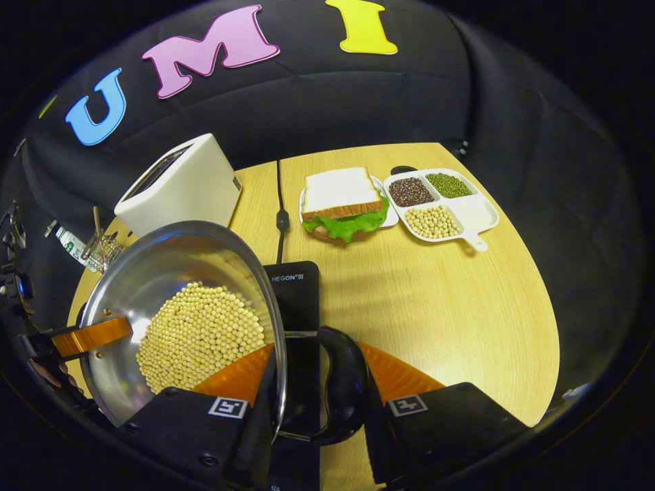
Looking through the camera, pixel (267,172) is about 0.48 m away.
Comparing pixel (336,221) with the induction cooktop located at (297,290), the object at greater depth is pixel (336,221).
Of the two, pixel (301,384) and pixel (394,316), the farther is pixel (394,316).
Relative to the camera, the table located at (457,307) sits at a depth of 0.21 m.
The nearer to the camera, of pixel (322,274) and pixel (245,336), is pixel (245,336).
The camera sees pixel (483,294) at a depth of 0.21 m.
